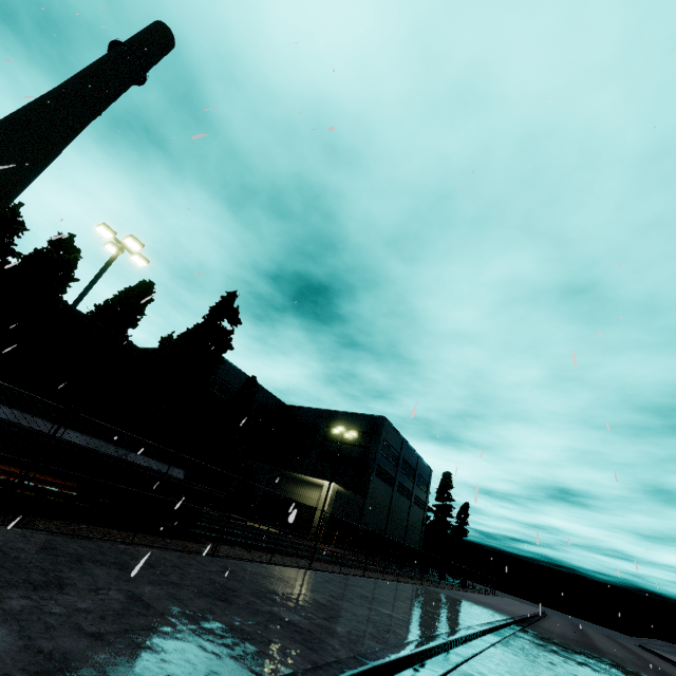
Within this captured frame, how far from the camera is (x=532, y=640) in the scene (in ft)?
52.6

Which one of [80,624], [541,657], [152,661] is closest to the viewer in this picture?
[152,661]

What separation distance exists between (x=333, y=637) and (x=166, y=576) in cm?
304

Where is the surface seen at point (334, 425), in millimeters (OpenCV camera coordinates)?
(-497, 11706, 45406)

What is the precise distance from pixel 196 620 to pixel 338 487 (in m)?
31.0

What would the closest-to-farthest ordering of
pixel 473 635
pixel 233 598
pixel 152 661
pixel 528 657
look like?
pixel 152 661 < pixel 233 598 < pixel 473 635 < pixel 528 657

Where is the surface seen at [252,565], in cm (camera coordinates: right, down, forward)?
(-241, 644, 956)

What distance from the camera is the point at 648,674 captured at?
18.0 m

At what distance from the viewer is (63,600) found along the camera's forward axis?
3.76m

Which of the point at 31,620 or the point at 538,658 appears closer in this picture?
the point at 31,620

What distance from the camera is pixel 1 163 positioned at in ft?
249

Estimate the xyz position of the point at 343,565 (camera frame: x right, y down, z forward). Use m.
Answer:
(0.30, 11.69, 17.36)

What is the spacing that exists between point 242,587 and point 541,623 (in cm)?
3493

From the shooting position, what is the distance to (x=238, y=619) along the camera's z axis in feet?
16.3

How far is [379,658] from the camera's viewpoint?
525 cm

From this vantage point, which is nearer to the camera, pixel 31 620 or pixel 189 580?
pixel 31 620

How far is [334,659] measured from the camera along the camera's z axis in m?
4.67

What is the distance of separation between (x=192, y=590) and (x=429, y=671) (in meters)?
4.59

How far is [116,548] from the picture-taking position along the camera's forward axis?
658 centimetres

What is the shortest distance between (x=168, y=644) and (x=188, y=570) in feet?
12.0

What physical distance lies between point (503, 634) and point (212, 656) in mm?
16282

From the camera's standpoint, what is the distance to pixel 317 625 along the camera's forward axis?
5957 millimetres

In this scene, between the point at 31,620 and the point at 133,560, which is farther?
the point at 133,560
